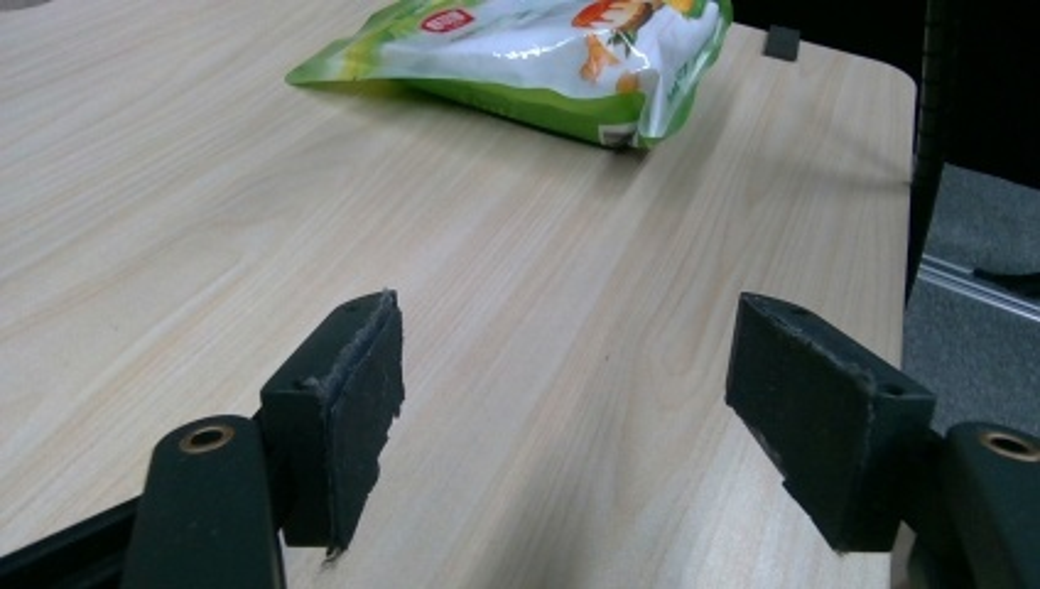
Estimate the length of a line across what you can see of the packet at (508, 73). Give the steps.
Real span ≈ 21.2 cm
Opposite edges: (288, 73), (702, 73)
Span in pixels = 702 - 288 = 414 px
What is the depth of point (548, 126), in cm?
25.5
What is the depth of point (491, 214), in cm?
22.4
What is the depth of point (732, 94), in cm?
30.2
